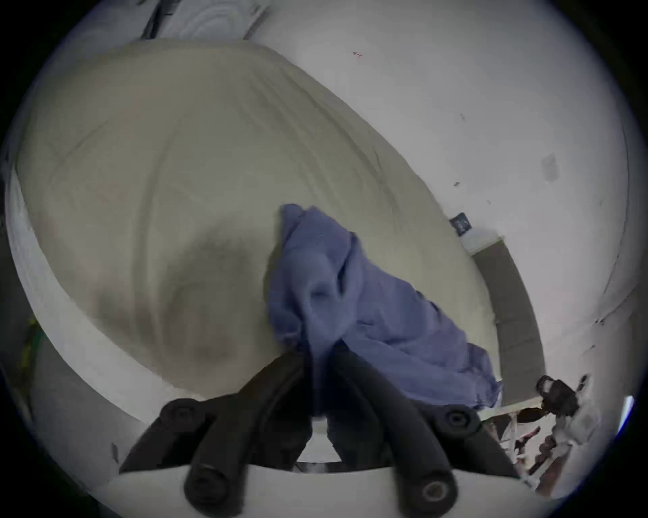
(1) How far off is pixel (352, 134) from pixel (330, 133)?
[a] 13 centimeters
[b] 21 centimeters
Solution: [a] 13 centimeters
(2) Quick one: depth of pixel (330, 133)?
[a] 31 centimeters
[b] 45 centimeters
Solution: [a] 31 centimeters
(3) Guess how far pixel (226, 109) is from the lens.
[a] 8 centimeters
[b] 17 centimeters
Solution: [b] 17 centimeters
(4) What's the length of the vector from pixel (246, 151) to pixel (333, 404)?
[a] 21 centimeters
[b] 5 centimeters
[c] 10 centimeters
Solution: [a] 21 centimeters
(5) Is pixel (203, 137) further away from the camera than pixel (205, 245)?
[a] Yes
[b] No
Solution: [a] Yes
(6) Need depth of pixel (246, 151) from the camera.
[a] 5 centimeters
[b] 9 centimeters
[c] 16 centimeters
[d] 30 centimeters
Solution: [c] 16 centimeters
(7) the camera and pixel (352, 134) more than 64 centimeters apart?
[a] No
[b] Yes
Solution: [a] No
